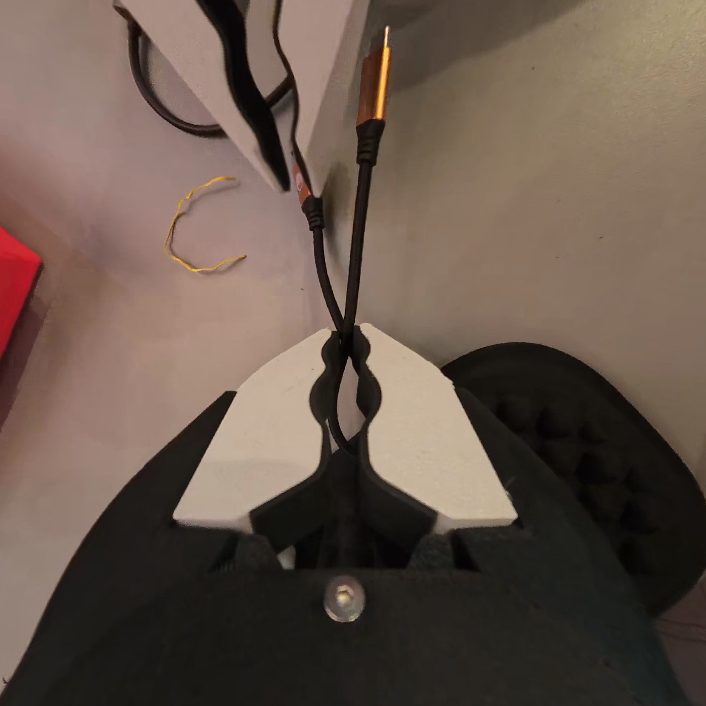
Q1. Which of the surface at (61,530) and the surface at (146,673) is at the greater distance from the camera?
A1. the surface at (61,530)

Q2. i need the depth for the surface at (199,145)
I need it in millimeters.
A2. about 167 mm

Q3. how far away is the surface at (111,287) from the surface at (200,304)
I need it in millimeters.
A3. about 55 mm

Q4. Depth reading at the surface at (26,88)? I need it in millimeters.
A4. about 183 mm

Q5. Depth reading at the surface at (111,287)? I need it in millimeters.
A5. about 185 mm

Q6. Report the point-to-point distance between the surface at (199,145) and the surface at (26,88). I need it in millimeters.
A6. about 109 mm

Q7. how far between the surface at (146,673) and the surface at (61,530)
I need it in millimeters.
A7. about 241 mm

